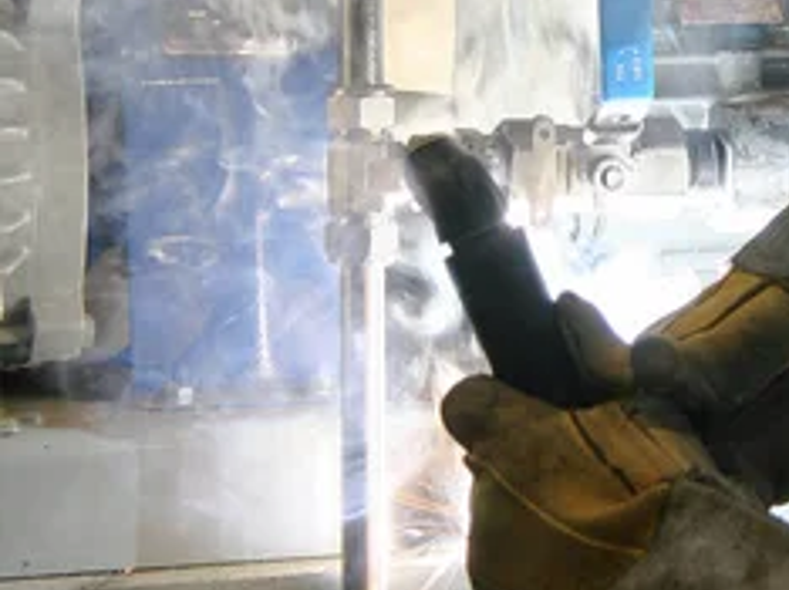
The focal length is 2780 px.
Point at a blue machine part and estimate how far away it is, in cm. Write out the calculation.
Position in the image: (230, 227)
Edge pixels: (224, 55), (234, 402)
Span in the image = √((234 − 224)² + (402 − 55)²) = 347 px
Actual span ≈ 22.3 cm
Depth = focal length × actual span ÷ span in the image = 2780 × 22.3 ÷ 347 = 178.7 cm
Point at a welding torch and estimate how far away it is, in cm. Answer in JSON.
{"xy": [517, 345], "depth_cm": 121.1}
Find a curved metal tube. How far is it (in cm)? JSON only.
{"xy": [359, 224], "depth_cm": 156.8}
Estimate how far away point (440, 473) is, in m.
1.785
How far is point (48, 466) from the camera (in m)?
1.675
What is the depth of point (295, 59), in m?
1.784
